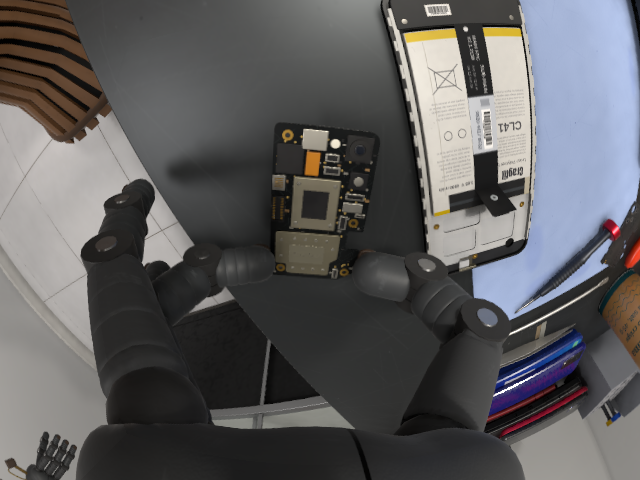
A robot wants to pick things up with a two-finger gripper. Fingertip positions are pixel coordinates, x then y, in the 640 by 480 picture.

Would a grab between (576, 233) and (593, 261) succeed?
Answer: Yes

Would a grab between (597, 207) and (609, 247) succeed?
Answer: Yes

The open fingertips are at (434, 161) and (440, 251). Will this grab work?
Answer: No

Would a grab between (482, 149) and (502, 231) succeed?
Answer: Yes

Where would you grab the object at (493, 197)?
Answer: [[488, 172], [492, 218]]

